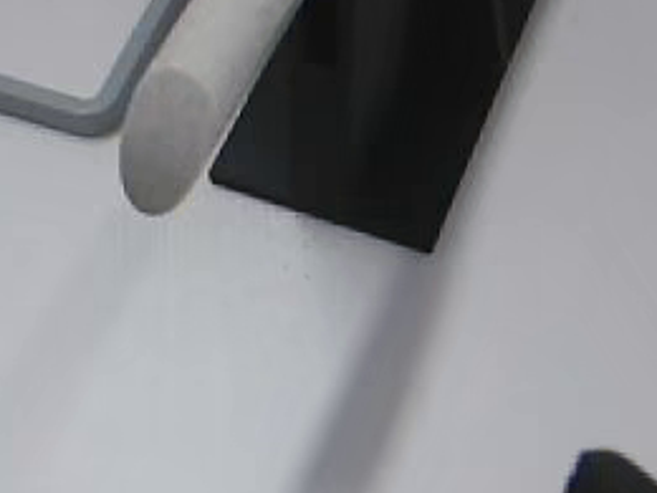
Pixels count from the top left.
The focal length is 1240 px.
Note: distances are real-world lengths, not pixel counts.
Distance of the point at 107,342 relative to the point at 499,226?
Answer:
about 128 mm
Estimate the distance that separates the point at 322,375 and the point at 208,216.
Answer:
about 68 mm
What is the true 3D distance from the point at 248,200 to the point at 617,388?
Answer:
about 129 mm
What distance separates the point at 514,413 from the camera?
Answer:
about 362 mm
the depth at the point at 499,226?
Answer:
about 397 mm
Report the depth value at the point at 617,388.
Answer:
about 367 mm
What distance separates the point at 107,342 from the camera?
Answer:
about 373 mm
